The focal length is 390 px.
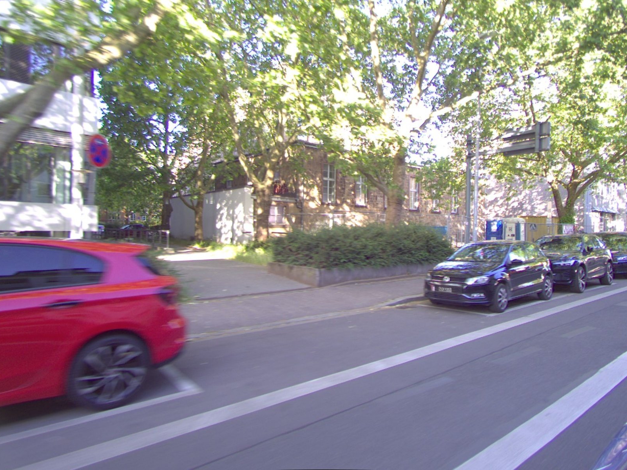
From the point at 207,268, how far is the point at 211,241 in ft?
44.3

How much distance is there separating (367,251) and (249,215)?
15.7 meters

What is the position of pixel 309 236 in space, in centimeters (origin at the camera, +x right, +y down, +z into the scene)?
(-10, 4, 1078)

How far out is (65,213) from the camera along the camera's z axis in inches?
691

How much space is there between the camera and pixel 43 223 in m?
17.0

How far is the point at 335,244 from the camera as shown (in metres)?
10.5

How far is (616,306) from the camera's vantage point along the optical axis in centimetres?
812

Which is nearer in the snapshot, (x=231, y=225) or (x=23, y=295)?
(x=23, y=295)

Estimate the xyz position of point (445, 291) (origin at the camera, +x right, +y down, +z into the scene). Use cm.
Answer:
(276, 114, 804)

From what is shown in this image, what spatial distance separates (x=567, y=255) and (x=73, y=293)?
1145cm

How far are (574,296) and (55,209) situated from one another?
19630mm

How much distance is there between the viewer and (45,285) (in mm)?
3288

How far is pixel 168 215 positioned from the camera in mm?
33314

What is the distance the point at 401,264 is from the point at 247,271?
15.6 ft

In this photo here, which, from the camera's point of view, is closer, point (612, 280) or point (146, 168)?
point (612, 280)

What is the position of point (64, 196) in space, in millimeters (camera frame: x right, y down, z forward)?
(-11188, -1671, 17887)

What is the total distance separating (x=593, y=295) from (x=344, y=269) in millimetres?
6334

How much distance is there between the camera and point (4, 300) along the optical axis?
10.1ft

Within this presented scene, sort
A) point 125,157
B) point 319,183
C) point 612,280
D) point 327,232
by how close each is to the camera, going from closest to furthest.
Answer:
1. point 327,232
2. point 612,280
3. point 319,183
4. point 125,157

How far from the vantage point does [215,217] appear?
96.1 ft

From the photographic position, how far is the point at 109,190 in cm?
4026

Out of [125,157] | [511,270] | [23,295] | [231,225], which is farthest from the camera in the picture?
[125,157]

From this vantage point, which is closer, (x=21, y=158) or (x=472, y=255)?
(x=472, y=255)
